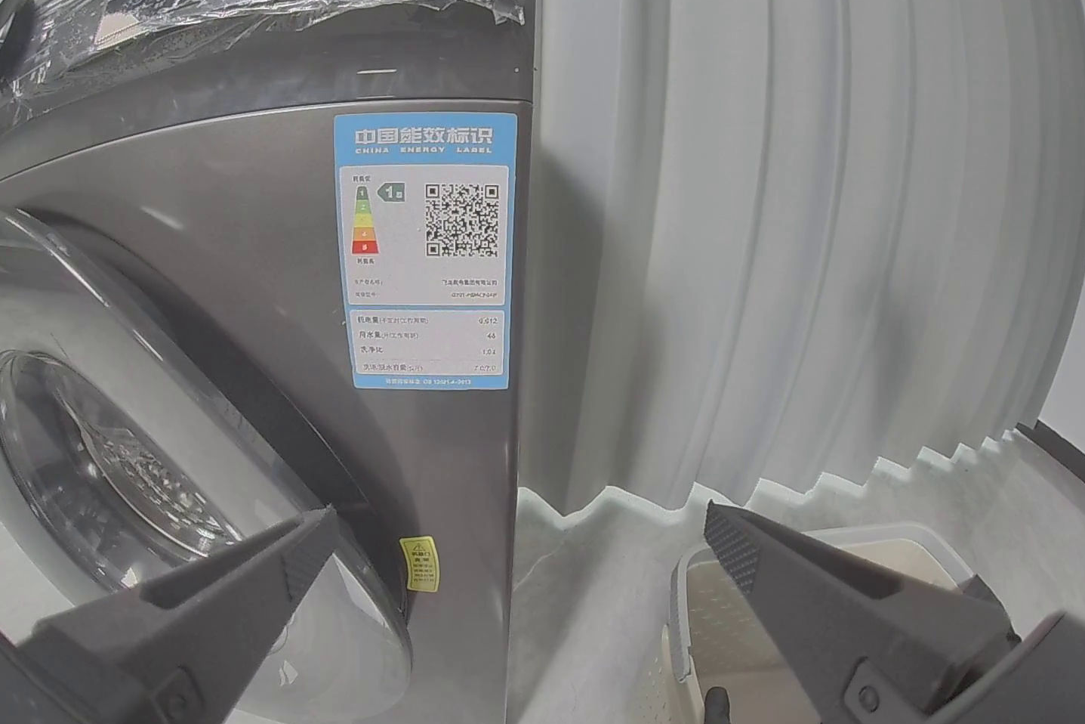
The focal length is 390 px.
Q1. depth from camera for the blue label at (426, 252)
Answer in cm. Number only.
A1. 14.5

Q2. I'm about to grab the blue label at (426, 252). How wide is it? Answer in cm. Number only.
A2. 6.6

